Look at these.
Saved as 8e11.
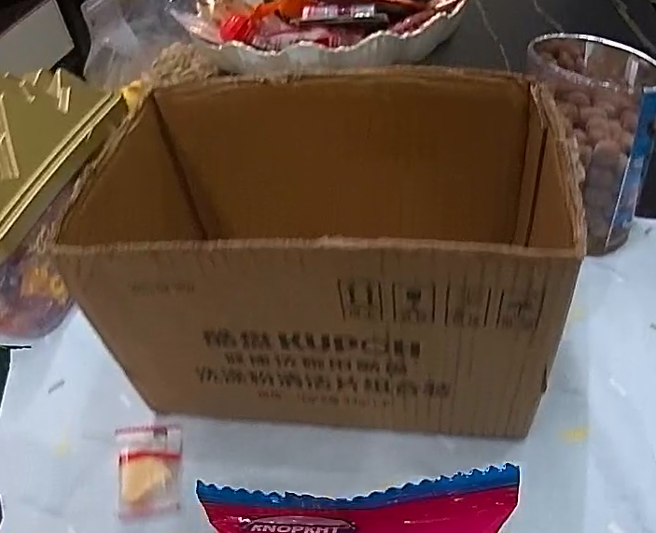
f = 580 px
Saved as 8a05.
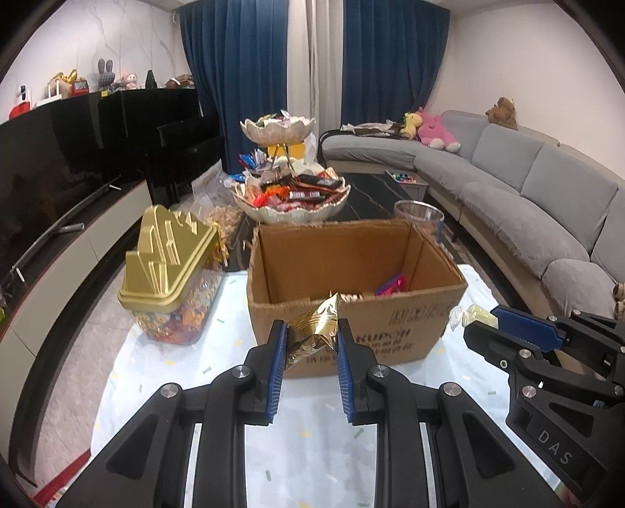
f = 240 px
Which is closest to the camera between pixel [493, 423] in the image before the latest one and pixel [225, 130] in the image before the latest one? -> The closer one is pixel [493, 423] in the image before the latest one.
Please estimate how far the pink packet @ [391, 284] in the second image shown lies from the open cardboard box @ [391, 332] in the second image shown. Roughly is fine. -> Around 15 centimetres.
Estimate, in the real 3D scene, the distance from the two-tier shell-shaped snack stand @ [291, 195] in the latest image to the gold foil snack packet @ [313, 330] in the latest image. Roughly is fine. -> About 44 centimetres apart.
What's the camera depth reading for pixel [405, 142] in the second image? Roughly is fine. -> Its depth is about 185 centimetres.
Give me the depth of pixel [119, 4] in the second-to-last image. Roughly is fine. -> Pixel [119, 4] in the second-to-last image sits about 55 centimetres away.
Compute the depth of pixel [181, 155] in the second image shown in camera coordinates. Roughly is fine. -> Maybe 159 centimetres.
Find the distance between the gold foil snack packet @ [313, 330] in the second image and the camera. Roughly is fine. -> Somewhere near 11 centimetres.
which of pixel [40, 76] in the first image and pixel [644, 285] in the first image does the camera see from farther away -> Farther: pixel [40, 76] in the first image
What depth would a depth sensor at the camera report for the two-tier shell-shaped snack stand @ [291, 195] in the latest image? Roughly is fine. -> The camera is 50 centimetres from the two-tier shell-shaped snack stand @ [291, 195] in the latest image.
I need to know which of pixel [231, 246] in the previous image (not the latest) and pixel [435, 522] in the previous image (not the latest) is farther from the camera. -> I think pixel [231, 246] in the previous image (not the latest).
